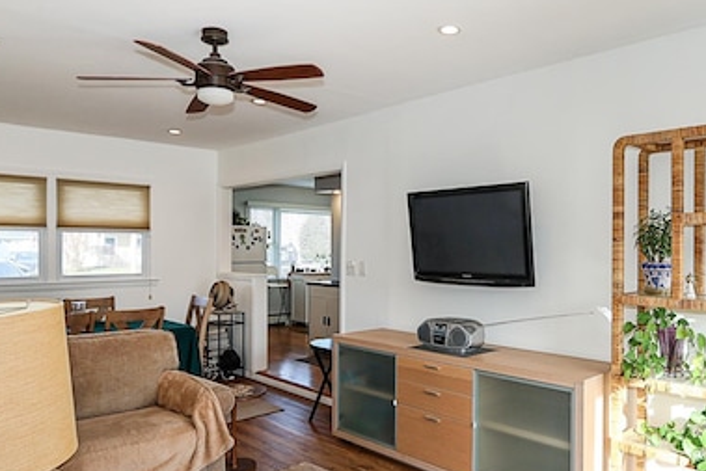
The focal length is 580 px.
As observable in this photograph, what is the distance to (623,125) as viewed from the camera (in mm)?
3081

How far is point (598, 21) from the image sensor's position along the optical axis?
9.10 ft

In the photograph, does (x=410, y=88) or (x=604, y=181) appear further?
(x=410, y=88)

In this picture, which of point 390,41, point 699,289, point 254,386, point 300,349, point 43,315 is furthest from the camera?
point 300,349

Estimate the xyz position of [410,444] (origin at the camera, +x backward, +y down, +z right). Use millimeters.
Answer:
(-3610, 1343, 380)

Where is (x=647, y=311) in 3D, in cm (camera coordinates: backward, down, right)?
(-273, 39, 149)

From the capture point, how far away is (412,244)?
4139mm

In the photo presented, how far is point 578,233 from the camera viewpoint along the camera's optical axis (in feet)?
10.7

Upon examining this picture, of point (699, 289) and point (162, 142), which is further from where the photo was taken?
point (162, 142)

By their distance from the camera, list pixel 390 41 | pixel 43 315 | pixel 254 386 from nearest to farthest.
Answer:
pixel 43 315 < pixel 390 41 < pixel 254 386

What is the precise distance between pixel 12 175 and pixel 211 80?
3.68 m

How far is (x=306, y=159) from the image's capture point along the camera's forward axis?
5400mm

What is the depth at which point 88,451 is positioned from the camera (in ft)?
9.41

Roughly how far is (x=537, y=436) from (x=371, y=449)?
136cm

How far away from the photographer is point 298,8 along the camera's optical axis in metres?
2.81

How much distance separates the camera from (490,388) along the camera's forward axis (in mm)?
3188

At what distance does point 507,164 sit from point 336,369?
193 centimetres

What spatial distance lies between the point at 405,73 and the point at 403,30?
694 mm

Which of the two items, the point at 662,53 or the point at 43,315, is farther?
the point at 662,53

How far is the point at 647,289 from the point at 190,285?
16.8ft

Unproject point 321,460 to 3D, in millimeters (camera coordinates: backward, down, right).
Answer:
(-3848, 1521, -200)

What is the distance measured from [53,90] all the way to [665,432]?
449 cm

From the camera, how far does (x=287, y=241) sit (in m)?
10.3
